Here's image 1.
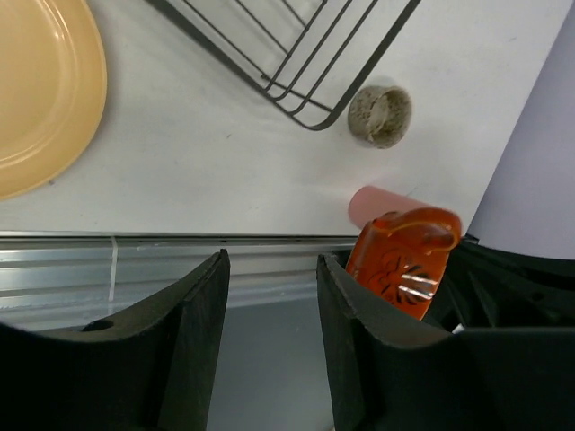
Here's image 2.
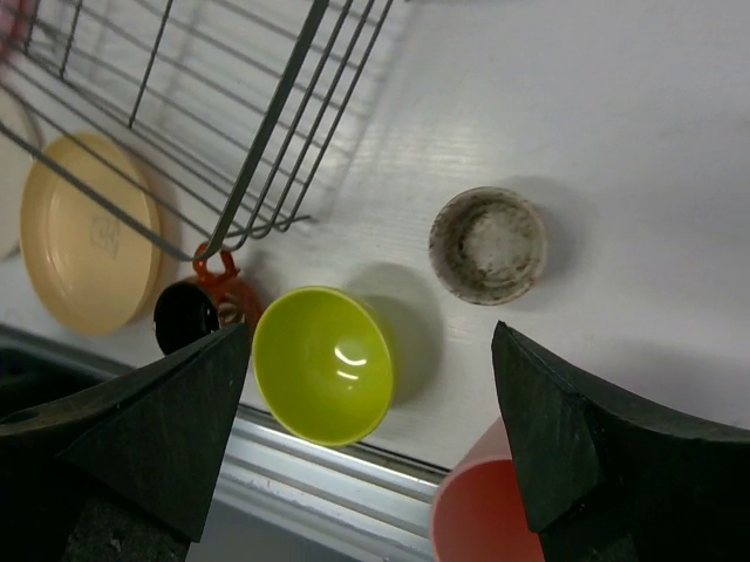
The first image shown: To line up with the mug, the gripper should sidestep right.
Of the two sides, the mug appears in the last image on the left.
